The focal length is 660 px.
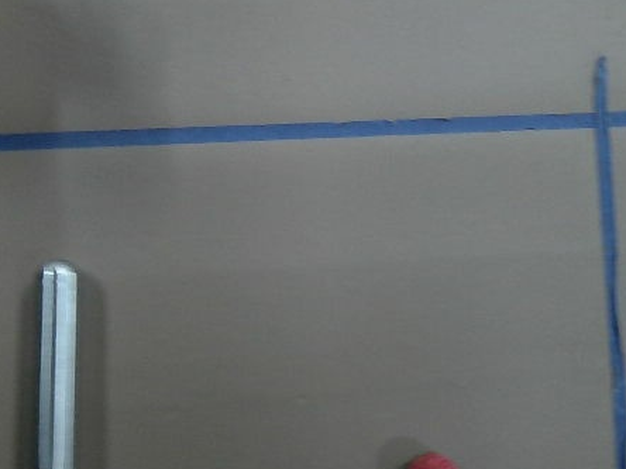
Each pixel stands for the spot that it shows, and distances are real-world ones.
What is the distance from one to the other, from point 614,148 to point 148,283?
29.9 centimetres

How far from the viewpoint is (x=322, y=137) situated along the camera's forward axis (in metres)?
0.397

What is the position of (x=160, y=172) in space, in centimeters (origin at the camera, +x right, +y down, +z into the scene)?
(-8.9, -3.6, 38.2)

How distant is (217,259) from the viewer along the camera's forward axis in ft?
1.253

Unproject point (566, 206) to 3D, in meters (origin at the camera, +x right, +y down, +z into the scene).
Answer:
(0.156, -0.017, 0.415)

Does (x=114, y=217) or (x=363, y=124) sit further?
(x=363, y=124)

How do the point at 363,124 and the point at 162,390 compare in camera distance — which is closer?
the point at 162,390

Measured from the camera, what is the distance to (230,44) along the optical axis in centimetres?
39.4

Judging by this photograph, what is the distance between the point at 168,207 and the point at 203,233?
2.5cm

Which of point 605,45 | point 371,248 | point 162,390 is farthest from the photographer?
point 605,45

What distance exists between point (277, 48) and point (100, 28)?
104 mm

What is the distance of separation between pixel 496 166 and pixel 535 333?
105 millimetres

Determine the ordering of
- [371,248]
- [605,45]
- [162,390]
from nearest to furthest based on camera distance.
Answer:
[162,390] → [371,248] → [605,45]

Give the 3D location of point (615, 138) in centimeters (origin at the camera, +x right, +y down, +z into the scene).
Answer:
(18.9, -6.0, 42.3)

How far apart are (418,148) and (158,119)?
156 mm

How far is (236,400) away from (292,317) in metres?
0.059

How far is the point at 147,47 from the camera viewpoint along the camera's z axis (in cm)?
38.8

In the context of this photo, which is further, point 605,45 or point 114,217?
point 605,45

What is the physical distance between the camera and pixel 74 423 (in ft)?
1.181

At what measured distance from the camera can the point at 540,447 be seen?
0.399 meters

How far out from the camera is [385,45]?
40.8 cm

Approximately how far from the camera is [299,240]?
390 millimetres

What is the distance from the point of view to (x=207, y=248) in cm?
38.2
